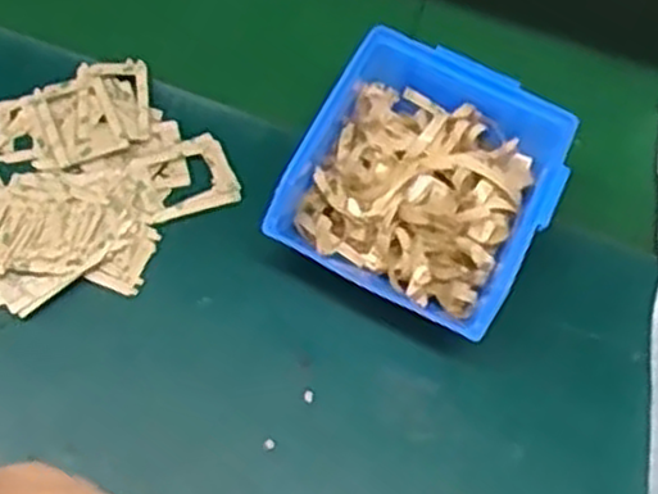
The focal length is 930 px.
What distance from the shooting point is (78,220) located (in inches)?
19.32

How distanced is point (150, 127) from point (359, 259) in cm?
14.2

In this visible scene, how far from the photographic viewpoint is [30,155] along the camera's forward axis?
51.9 cm

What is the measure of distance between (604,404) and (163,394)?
0.742 ft

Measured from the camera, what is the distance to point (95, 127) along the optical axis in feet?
1.682

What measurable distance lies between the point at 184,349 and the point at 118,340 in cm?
3.4

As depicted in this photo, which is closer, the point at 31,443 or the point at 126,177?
the point at 31,443

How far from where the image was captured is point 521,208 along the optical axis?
0.490 m

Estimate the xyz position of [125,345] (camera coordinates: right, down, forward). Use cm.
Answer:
(-10.5, 5.0, 48.1)

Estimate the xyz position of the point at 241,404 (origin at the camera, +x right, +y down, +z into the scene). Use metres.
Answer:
(-0.044, 0.079, 0.476)

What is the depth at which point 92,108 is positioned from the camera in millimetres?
516

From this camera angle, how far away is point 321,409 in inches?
18.87

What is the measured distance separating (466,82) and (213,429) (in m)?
0.226

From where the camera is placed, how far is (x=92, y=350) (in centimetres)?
47.8

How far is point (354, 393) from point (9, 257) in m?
0.191

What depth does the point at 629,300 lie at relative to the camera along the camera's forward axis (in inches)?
20.56

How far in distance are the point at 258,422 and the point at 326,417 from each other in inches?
1.35

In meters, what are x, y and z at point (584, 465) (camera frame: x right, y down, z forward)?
(0.126, 0.108, 0.482)

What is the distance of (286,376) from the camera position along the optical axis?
1.583 ft
